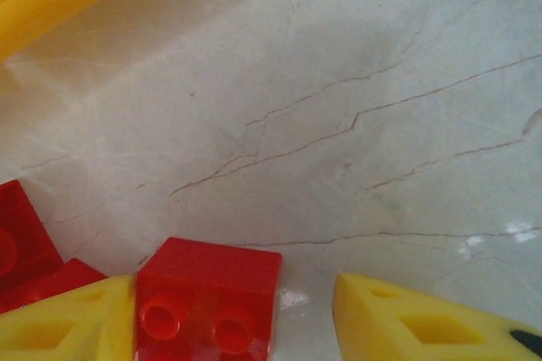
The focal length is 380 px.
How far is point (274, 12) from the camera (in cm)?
8.6
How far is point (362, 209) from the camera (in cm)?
9.1
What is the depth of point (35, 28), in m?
0.068
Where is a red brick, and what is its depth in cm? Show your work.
Pixel: (204, 305)
Edges: (136, 309), (274, 309)
Apparent span = 274 - 136 = 138 px
True span ≈ 3.2 cm
Distance = focal length * true span / apparent span = 380 * 3.2 / 138 = 8.8 cm
